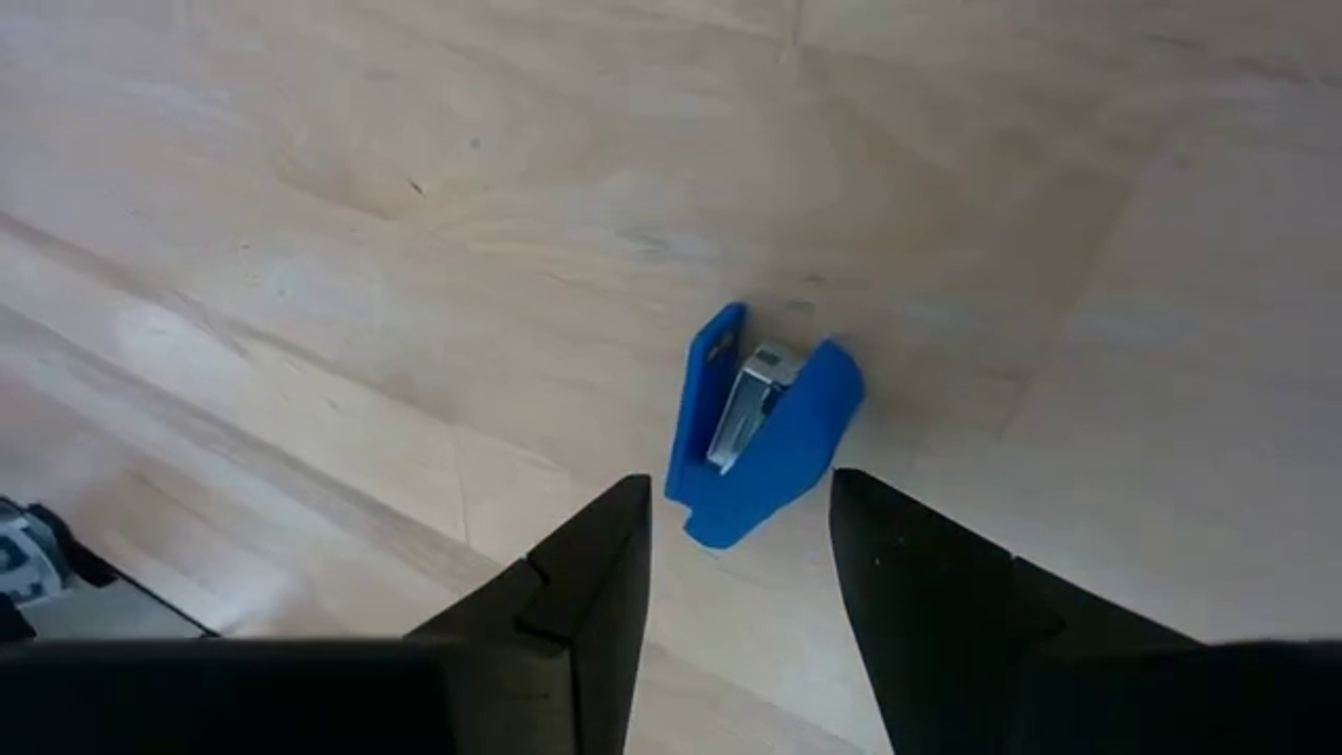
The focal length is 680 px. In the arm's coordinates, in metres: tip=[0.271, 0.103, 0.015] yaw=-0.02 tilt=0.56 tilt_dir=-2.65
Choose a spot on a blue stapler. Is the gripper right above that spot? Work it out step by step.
Blue stapler: at (758, 420)
Where the gripper would land: (738, 496)
Gap right in the picture ≈ 0.000 m
Gap up in the picture ≈ 0.011 m
Picture right, in the arm's axes = (cos(yaw), sin(yaw)) = (cos(-0.02), sin(-0.02)) = (1.000, -0.020)
Picture up, in the arm's axes = (-sin(yaw), cos(yaw)) = (0.020, 1.000)
Move = gap right · picture right + gap up · picture up = 0.000 · (1.000, -0.020) + 0.011 · (0.020, 1.000) = (0.000, 0.011) m
Goal = tip + move = (0.271, 0.103) + (0.000, 0.011) = (0.271, 0.114) m
Distance to move = √(0.000² + 0.011²) = 0.011 m
Lined up (within 0.02 m)? 0.011 < 0.02, so yes
